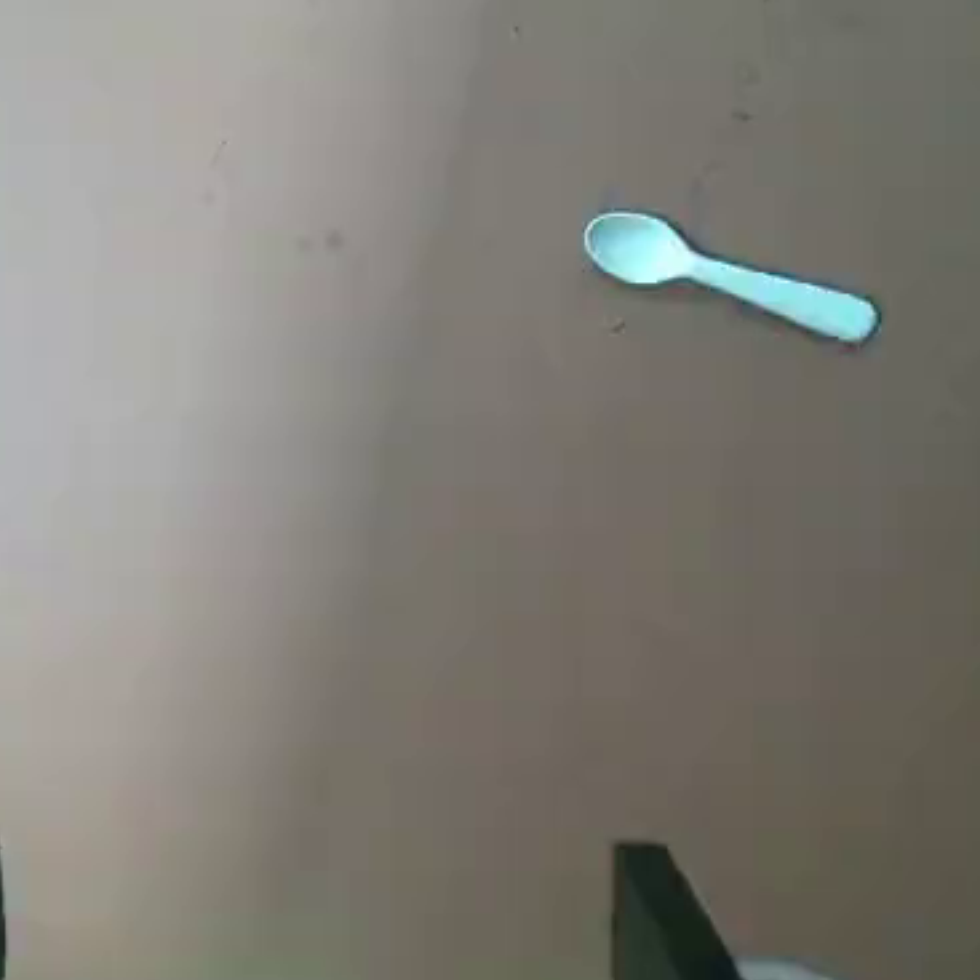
Q: Check whether the spoon at (730,281) sits less than 20 cm away from the jaw tips. (Y/N)
A: N
